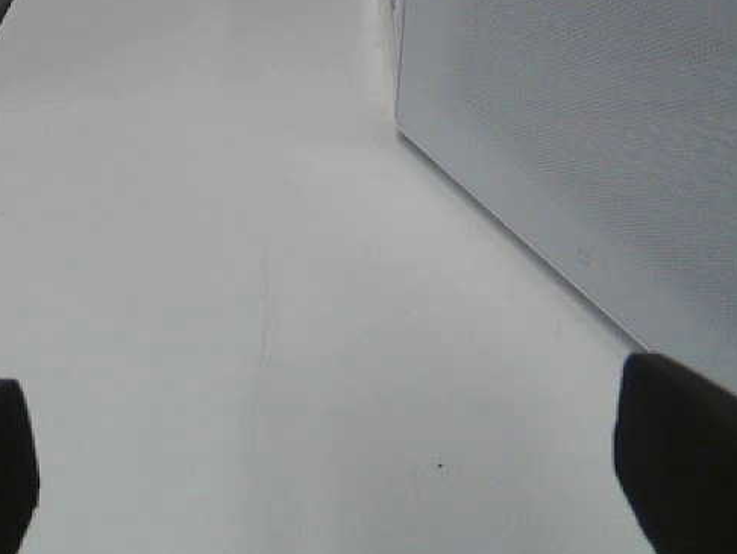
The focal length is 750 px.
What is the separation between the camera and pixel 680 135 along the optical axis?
0.338m

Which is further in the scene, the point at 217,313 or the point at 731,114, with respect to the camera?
the point at 217,313

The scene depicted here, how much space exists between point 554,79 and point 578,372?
161 mm

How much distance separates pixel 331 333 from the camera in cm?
44.2

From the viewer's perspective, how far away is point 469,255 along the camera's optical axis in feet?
1.582

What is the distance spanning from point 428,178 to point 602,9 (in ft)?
0.667

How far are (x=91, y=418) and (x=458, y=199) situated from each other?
271 millimetres

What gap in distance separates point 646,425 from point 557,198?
329 mm

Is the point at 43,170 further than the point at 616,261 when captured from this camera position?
Yes

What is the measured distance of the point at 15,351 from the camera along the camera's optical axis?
1.411 ft

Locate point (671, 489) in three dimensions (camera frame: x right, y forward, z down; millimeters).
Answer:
(42, 110, 30)

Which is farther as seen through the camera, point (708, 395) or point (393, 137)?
point (393, 137)

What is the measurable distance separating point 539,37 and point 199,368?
0.841 feet

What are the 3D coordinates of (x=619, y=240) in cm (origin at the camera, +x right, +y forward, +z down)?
(13.2, 40.5, -2.0)

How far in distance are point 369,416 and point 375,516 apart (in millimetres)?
54

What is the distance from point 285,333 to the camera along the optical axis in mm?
441

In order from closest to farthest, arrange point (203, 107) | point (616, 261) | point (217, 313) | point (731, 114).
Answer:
point (731, 114) → point (616, 261) → point (217, 313) → point (203, 107)

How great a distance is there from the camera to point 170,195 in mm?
515

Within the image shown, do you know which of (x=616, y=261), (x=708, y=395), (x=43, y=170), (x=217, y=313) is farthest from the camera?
(x=43, y=170)

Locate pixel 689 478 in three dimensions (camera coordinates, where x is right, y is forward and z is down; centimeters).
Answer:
(4.3, 10.6, 2.7)

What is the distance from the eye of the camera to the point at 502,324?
1.470ft

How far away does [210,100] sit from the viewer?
58.3cm

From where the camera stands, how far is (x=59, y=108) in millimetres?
576
